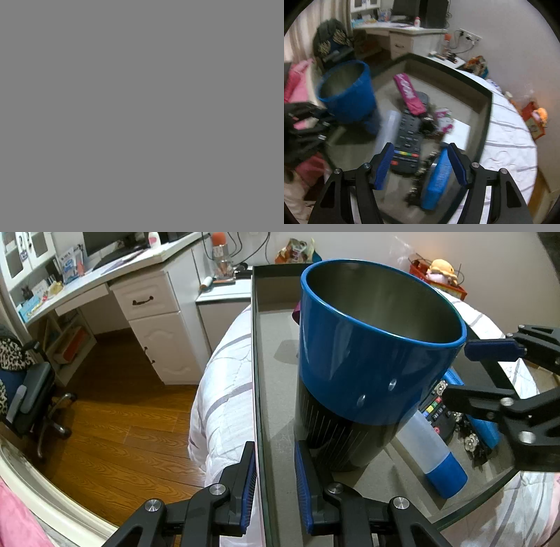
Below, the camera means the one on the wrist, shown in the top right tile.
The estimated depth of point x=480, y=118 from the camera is 0.20 meters.
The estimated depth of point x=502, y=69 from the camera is 0.71 meters.
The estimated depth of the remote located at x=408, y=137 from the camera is 0.16 meters.
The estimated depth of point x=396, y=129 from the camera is 0.16 meters.
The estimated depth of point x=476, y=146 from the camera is 0.15 meters.
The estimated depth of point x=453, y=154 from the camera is 0.09 meters.
